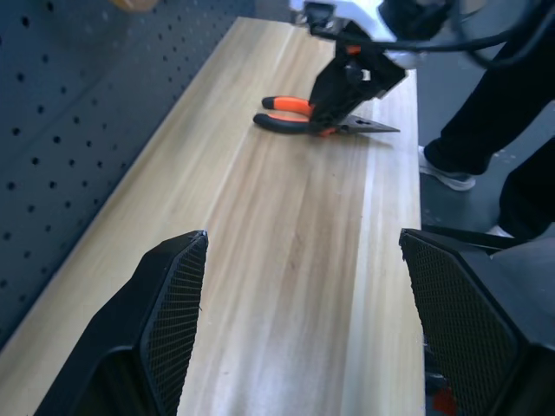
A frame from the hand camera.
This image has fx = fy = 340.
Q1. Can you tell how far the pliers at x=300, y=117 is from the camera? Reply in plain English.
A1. The camera is 40.4 centimeters from the pliers at x=300, y=117.

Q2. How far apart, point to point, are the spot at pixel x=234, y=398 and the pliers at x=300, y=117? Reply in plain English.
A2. I get 30.1 centimeters.

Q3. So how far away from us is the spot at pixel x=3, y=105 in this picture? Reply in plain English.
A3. Maybe 19.7 centimeters.

